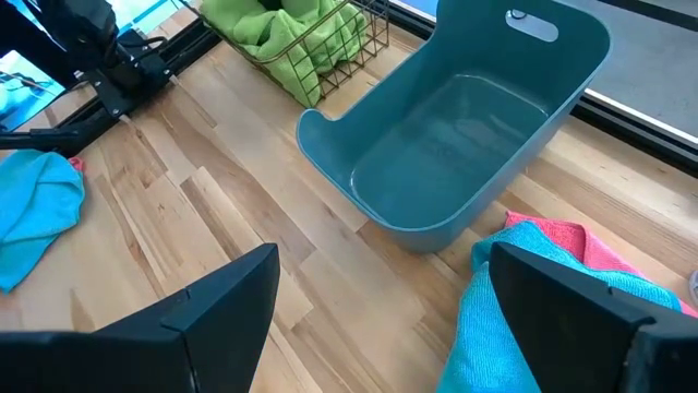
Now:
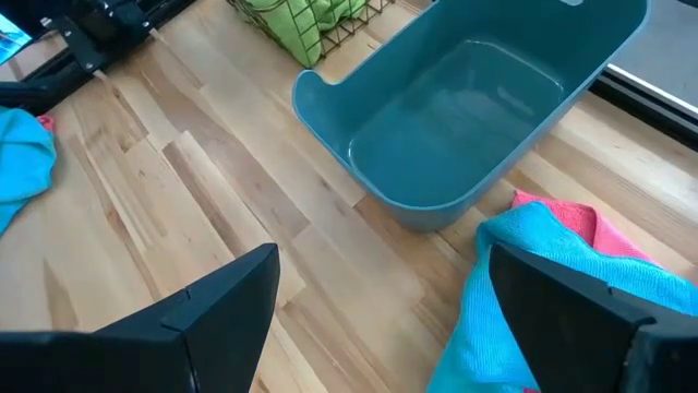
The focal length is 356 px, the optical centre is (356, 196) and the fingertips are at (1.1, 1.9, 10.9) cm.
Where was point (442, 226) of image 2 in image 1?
[439, 247]
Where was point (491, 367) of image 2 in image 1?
[487, 380]
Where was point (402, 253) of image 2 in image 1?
[404, 275]
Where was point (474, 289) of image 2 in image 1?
[470, 305]
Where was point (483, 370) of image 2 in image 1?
[480, 383]
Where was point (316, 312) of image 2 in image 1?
[322, 332]
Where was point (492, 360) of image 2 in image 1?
[488, 373]
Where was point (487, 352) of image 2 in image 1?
[483, 365]
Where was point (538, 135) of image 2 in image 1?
[524, 156]
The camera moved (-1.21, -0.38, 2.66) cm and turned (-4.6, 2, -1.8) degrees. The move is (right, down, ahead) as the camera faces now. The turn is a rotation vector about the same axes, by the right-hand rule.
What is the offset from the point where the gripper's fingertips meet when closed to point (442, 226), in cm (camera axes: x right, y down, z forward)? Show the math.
In image 1: (439, 247)
Lens distortion: small
With the camera's turn undone = (439, 247) rotated by (4.6, -2, 1.8) degrees = (424, 220)
Disparity in x = 424 - 442 = -18 px
Pixels from centre = 424 - 356 = 68 px
Depth = (focal length * move right - pixels from centre * move ahead) / disparity = (356 * (-1.21) - 68 * 2.66) / (-18) = (-430.76 - 180.88) / (-18) = -611.64 / (-18) = 34.0 cm
Right of the camera = (x - centre x) * depth / focal length = (442 - 356) * 34.0 / 356 = 8.2 cm
Down from the camera = (y - centre y) * depth / focal length = (226 - 196) * 34.0 / 356 = 2.9 cm
From the fingertips = (right, down, depth) - fingertips = (8.2, 2.9, 34.0) - (1.1, 1.9, 10.9) = (7.1, 1.0, 23.1) cm
Is that point where the fingertips would close? no
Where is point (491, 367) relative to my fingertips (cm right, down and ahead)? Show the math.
In image 1: (487, 380)
Lens distortion: small
With the camera's turn undone = (487, 380) rotated by (4.6, -2, 1.8) degrees = (463, 347)
Disparity in x = 463 - 491 = -28 px
Pixels from centre = 463 - 356 = 107 px
Depth = (focal length * move right - pixels from centre * move ahead) / disparity = (356 * (-1.21) - 107 * 2.66) / (-28) = (-430.76 - 284.62) / (-28) = -715.38 / (-28) = 25.5 cm
Right of the camera = (x - centre x) * depth / focal length = (491 - 356) * 25.5 / 356 = 9.7 cm
Down from the camera = (y - centre y) * depth / focal length = (367 - 196) * 25.5 / 356 = 12.2 cm
From the fingertips = (right, down, depth) - fingertips = (9.7, 12.2, 25.5) - (1.1, 1.9, 10.9) = (8.6, 10.3, 14.6) cm
Is that point where the fingertips would close? no
